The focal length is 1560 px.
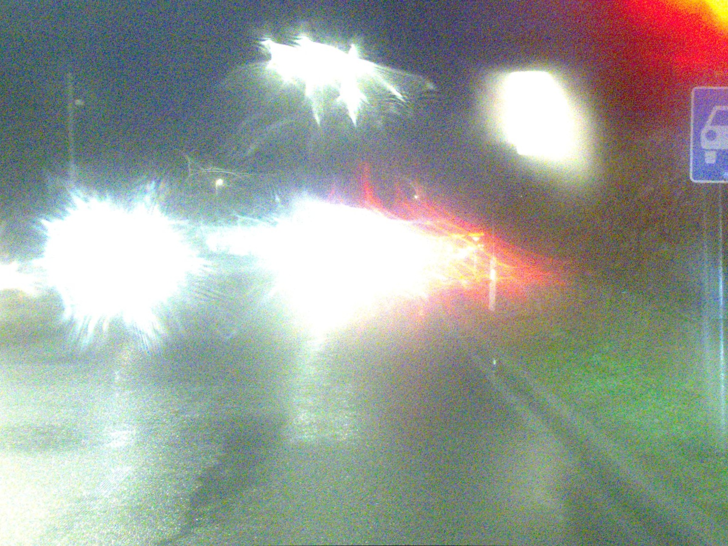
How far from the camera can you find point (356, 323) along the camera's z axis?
2788 inches

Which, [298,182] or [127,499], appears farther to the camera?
[298,182]

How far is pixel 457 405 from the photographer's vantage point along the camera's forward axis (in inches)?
580

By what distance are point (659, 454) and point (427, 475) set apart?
152 cm

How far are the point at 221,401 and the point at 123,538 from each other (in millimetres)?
6376

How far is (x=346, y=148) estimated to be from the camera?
70560 millimetres

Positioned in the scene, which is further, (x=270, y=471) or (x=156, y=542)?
(x=270, y=471)

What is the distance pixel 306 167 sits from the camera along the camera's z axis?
70645 mm

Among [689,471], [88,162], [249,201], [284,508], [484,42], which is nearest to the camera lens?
[284,508]

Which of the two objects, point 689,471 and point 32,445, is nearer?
point 689,471

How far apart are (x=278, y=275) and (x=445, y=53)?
46743mm

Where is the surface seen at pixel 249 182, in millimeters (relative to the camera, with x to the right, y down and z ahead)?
(-5174, -4059, 70424)

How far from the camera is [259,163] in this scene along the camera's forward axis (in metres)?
70.4

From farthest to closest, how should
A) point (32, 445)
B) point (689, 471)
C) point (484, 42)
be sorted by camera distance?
1. point (484, 42)
2. point (32, 445)
3. point (689, 471)

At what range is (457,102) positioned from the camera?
965 inches

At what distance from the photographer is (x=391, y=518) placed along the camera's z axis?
8.74 m

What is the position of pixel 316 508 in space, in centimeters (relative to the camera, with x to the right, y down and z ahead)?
(-27, 134, 893)

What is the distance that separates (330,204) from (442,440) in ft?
193

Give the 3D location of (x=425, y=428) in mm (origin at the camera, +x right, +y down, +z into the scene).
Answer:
(497, 1251, 12611)

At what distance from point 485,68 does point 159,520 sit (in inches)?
665

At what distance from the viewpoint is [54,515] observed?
869 centimetres

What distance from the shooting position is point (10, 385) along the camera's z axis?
16095 mm

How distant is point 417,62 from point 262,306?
4687 cm
